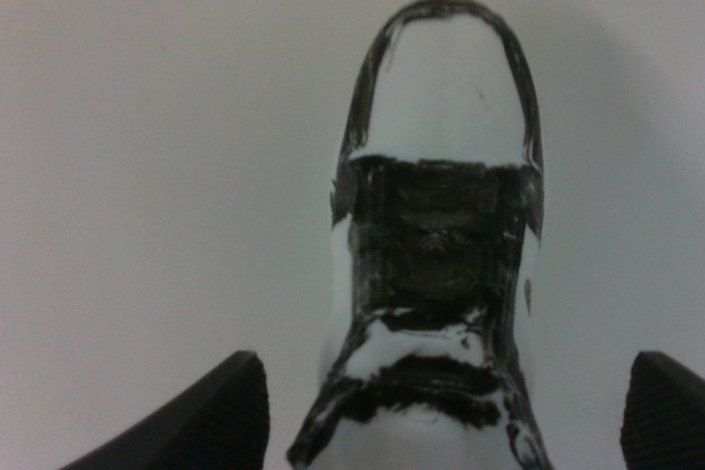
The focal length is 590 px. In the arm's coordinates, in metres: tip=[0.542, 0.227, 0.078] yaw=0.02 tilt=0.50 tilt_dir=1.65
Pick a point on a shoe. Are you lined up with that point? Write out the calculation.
Shoe: at (439, 248)
Going straight down, the gripper lands at: (450, 391)
Error right in the picture ≈ -0.003 m
Error up in the picture ≈ 0.027 m
Picture right, in the arm's axes = (cos(yaw), sin(yaw)) = (cos(0.02), sin(0.02)) = (1.000, 0.020)
Picture up, in the arm's axes = (-sin(yaw), cos(yaw)) = (-0.020, 1.000)
Move = error right * picture right + error up * picture up = -0.003 * (1.000, 0.020) + 0.027 * (-0.020, 1.000) = (-0.004, 0.027) m
Target = tip + move = (0.542, 0.227) + (-0.004, 0.027) = (0.538, 0.254) m
Length of the move = sqrt((-0.004)^2 + 0.027^2) = 0.027 m
Lined up (within 0.02 m)? 0.027 >= 0.02, so no
